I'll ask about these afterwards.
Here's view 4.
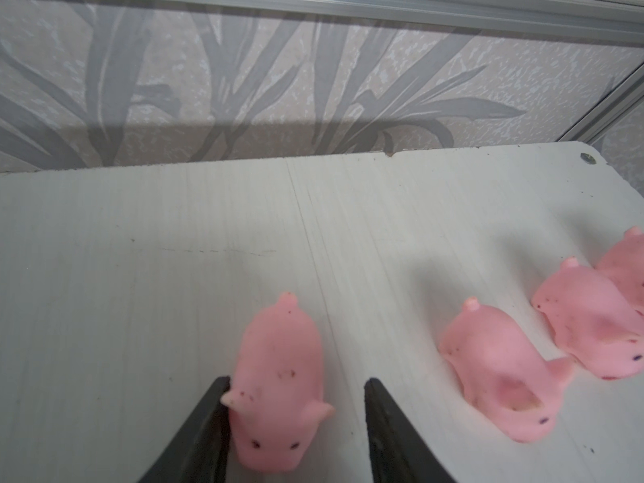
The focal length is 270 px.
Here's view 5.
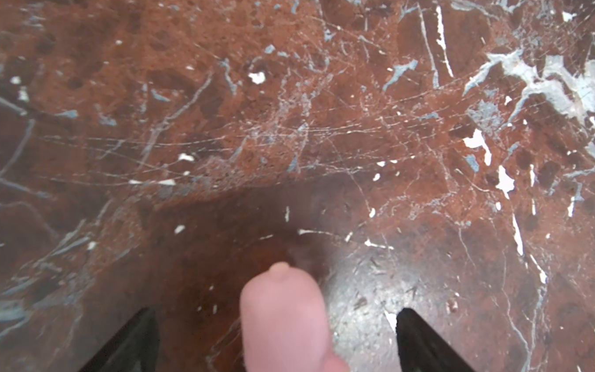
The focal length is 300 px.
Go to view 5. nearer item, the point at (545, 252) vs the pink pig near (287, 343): the pink pig near (287, 343)
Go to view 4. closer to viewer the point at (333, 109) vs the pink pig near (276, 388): the pink pig near (276, 388)
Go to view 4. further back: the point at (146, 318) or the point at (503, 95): the point at (503, 95)
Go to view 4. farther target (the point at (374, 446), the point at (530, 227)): the point at (530, 227)
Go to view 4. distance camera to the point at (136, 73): 0.26 meters
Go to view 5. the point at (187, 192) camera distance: 0.11 meters
